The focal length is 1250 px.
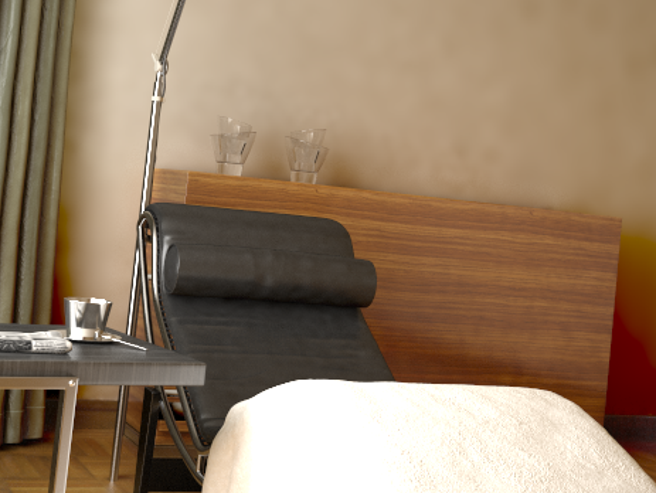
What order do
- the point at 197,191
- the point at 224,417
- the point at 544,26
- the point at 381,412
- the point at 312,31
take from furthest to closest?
the point at 544,26, the point at 312,31, the point at 197,191, the point at 224,417, the point at 381,412

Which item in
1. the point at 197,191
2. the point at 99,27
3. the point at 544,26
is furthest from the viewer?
the point at 544,26

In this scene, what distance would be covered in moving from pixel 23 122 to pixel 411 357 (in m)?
1.51

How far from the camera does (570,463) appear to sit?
2.26 m

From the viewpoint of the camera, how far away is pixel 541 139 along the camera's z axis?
4964 mm

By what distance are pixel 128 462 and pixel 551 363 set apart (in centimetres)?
156

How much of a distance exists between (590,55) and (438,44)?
0.70 metres

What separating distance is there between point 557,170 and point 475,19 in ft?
2.31

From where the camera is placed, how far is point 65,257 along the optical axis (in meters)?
4.25

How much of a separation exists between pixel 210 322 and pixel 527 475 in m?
1.21

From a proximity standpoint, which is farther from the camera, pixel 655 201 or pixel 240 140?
pixel 655 201

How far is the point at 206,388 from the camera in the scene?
2969 mm

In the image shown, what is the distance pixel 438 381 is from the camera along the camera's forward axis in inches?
171

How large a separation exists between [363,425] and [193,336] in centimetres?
100

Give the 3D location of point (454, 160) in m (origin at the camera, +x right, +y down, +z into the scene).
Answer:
(0.49, -0.33, 4.81)

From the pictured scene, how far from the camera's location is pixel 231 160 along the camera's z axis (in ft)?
13.5

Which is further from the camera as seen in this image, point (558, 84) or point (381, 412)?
point (558, 84)

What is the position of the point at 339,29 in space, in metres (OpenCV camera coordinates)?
(0.04, -0.80, 4.58)

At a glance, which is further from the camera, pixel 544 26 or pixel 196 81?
pixel 544 26

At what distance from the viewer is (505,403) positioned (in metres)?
2.43

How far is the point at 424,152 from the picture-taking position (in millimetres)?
4757

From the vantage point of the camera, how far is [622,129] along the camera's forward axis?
512 centimetres

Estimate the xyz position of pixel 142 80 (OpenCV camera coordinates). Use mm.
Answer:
(-641, -575, 4302)
